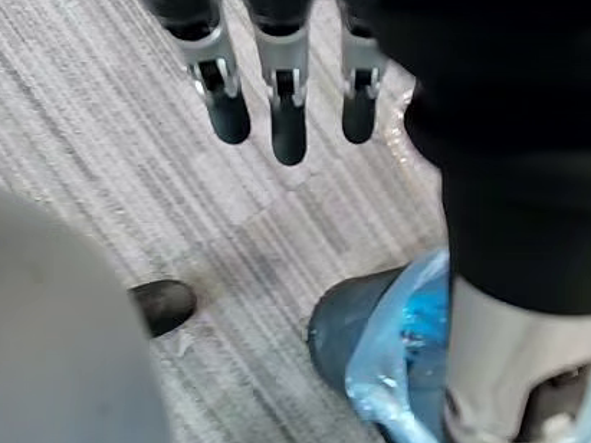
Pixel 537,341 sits 2.3 inches from the camera.
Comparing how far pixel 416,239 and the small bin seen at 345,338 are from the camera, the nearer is the small bin seen at 345,338.
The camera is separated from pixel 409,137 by 2.3 inches.
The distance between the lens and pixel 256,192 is 23.7 inches.
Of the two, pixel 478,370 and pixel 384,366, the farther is pixel 384,366.
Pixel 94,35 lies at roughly 22.6 inches from the camera.
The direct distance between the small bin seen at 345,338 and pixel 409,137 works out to 18.0 inches.
